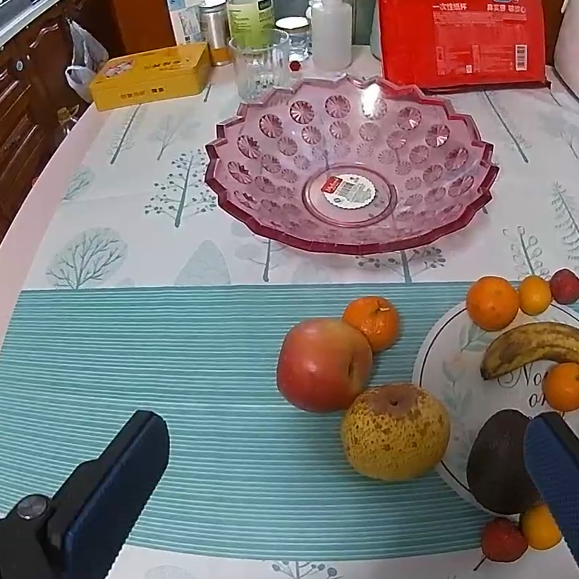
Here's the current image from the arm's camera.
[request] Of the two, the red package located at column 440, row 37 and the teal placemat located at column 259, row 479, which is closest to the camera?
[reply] the teal placemat
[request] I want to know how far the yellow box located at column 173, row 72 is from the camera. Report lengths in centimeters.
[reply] approximately 54.3 cm
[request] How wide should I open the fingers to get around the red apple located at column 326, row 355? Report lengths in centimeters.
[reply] approximately 6.8 cm
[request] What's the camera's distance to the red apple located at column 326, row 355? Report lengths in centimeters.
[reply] approximately 28.5 cm
